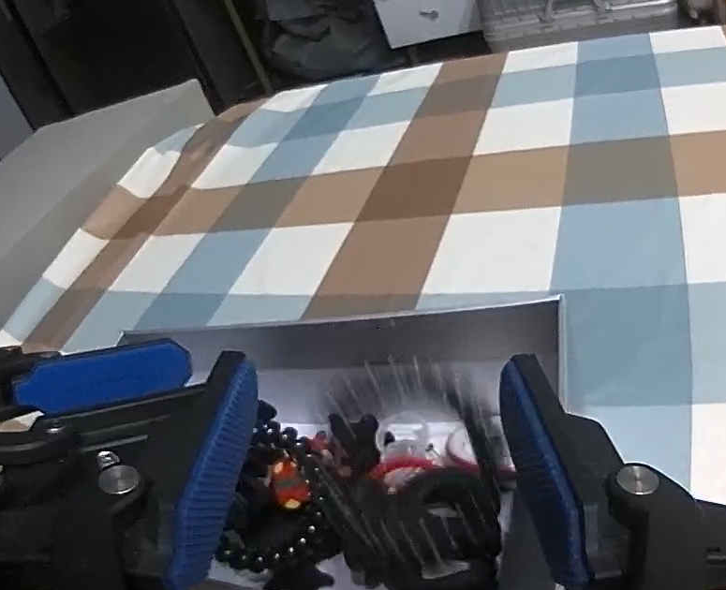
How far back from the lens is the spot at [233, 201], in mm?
437mm

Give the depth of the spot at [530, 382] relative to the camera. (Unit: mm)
104mm

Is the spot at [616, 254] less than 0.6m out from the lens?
yes

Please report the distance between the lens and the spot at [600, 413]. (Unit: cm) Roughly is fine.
20cm

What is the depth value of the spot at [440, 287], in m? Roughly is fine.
0.28m

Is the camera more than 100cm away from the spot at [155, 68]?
yes

